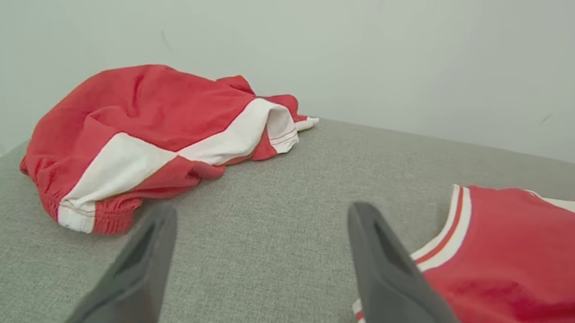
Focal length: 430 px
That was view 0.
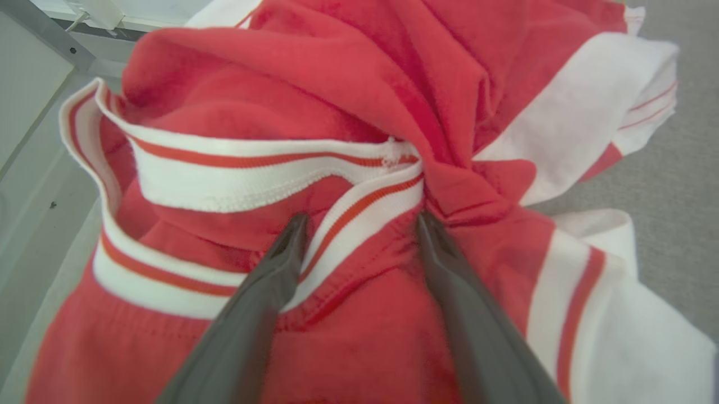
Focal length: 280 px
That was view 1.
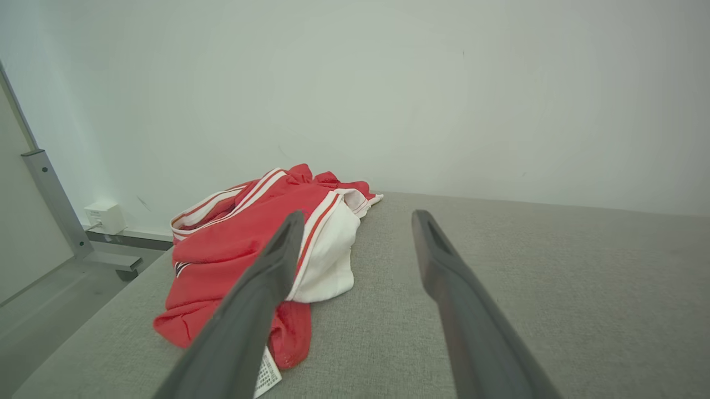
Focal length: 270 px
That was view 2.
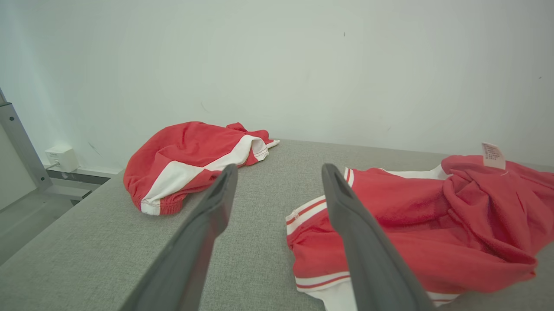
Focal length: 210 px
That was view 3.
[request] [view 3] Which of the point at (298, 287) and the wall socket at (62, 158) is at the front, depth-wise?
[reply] the point at (298, 287)
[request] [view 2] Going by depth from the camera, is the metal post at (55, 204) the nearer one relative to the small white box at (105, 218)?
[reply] yep
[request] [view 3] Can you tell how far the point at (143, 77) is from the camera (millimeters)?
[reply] 642 mm
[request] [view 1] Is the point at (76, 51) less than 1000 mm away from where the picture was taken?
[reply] yep
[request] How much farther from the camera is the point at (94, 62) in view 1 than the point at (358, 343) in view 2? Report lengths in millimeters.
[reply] 274 mm
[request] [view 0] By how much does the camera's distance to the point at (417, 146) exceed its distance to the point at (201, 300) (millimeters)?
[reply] 223 mm
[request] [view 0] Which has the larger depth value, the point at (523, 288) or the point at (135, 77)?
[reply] the point at (135, 77)
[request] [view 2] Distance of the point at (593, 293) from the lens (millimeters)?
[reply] 266 mm
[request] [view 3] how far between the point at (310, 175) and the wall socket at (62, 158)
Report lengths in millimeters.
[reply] 954 mm
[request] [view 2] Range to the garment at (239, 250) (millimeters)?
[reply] 232 mm
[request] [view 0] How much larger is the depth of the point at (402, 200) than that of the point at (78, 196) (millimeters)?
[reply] 90 mm
